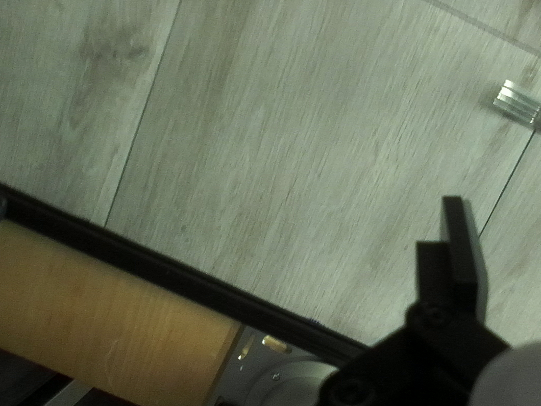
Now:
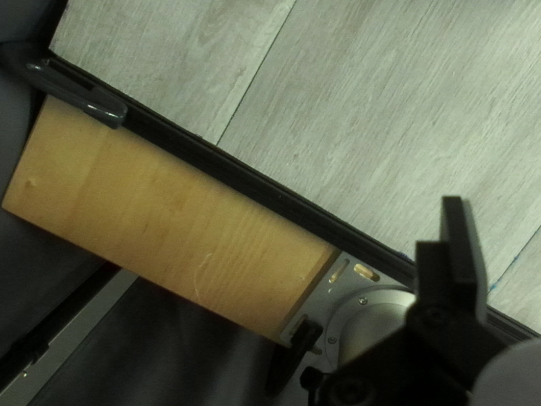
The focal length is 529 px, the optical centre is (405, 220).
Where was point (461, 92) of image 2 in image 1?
[341, 140]
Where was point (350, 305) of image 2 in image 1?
[264, 382]
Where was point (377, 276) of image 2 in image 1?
[287, 348]
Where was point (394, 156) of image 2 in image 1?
[284, 215]
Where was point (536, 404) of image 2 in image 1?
on the gripper
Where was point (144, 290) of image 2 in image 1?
hidden
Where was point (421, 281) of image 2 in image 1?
on the gripper
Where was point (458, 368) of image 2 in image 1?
on the gripper
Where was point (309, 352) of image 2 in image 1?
out of view
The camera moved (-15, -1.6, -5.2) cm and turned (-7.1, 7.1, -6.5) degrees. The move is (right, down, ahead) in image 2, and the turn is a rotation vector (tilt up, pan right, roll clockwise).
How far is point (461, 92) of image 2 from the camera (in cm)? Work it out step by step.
In image 1: (341, 140)
Lens distortion: small
With the camera's turn undone = (341, 140) rotated by (7.1, -7.1, 6.5) degrees = (284, 58)
Disparity in x = 284 - 461 = -177 px
Pixels from centre = 284 - 405 = -121 px
Depth = (focal length * move right - pixels from centre * move ahead) / disparity = (529 * (-15) - (-121) * (-5.2)) / (-177) = (-7935 - 629.2) / (-177) = -8564.2 / (-177) = 48.4 cm
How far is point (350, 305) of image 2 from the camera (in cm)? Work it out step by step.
In image 1: (264, 382)
Lens distortion: small
With the camera's turn undone = (264, 382) rotated by (7.1, -7.1, 6.5) degrees = (182, 297)
Disparity in x = 182 - 350 = -168 px
Pixels from centre = 182 - 405 = -223 px
Depth = (focal length * move right - pixels from centre * move ahead) / disparity = (529 * (-15) - (-223) * (-5.2)) / (-168) = (-7935 - 1159.6) / (-168) = -9094.6 / (-168) = 54.1 cm
